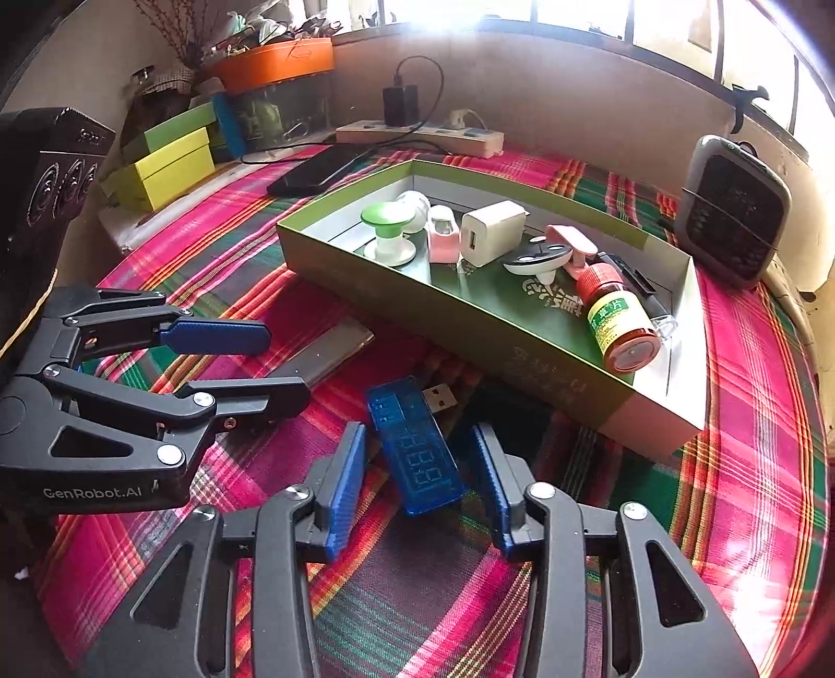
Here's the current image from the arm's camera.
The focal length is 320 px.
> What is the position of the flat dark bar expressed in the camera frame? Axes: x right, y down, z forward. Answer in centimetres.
[-4.0, 0.5, 14.4]
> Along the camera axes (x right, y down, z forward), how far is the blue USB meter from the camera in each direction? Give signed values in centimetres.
[0.0, 3.5, 11.0]
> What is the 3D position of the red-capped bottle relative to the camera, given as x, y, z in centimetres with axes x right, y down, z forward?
[9.4, -1.1, 12.3]
